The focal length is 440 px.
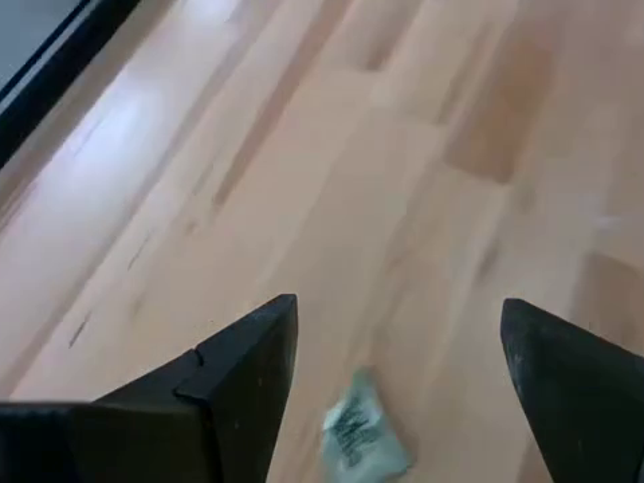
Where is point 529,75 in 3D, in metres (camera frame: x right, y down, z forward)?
(0.123, -0.098, 0.246)

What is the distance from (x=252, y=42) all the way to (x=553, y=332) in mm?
276

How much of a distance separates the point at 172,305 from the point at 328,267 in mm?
81

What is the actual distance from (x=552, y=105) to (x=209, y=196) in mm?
201

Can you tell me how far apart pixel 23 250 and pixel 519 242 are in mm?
267

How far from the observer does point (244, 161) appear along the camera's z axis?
0.256m

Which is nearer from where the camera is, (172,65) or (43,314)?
(43,314)

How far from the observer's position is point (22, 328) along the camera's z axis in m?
0.237

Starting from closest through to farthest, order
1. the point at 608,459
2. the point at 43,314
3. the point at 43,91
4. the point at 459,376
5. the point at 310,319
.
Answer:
the point at 608,459
the point at 459,376
the point at 310,319
the point at 43,314
the point at 43,91

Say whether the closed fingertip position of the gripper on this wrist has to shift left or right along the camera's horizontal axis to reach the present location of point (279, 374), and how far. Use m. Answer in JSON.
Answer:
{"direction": "left", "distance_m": 0.030}

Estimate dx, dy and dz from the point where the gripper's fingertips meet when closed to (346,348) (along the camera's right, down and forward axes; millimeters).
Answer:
(-10, 30, 95)

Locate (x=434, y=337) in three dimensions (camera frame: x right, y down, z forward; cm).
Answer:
(5.2, 4.5, 19.7)

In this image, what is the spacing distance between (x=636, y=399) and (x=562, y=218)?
174mm

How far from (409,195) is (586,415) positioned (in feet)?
0.557

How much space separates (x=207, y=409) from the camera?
6.2 centimetres

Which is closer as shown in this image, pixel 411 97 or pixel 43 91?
pixel 411 97

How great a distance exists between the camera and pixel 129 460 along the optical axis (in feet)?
0.153

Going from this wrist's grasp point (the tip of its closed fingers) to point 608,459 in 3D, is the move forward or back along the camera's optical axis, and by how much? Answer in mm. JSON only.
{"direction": "back", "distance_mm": 45}

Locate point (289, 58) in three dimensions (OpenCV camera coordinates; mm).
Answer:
(-20, -118, 283)

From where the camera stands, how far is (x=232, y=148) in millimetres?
261

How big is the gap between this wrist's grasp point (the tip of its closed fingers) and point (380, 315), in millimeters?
99

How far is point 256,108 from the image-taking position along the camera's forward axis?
0.888 ft

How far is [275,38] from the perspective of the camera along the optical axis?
29.2 cm

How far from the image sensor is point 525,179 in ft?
0.723

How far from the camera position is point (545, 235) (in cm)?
20.6

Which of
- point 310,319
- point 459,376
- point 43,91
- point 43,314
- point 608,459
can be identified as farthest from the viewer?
point 43,91

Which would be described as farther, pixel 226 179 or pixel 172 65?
pixel 172 65
